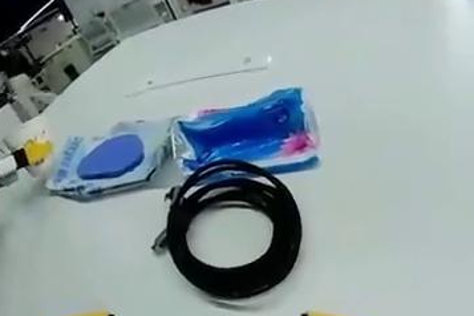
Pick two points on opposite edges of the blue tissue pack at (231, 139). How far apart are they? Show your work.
Actual size ≈ 14.1 cm
Edge pixels: (173, 149), (316, 125)
Size in the image = sqrt((316 - 173)^2 + (149 - 125)^2) = 145 px
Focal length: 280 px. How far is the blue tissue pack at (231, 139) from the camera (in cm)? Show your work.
Depth = focal length * actual size / size in the image = 280 * 14.1 / 145 = 27.2 cm
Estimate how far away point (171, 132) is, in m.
0.31
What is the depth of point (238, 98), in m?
0.34
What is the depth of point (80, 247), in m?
0.27
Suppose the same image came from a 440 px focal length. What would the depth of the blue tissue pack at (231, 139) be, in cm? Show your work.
Depth = focal length * actual size / size in the image = 440 * 14.1 / 145 = 42.8 cm
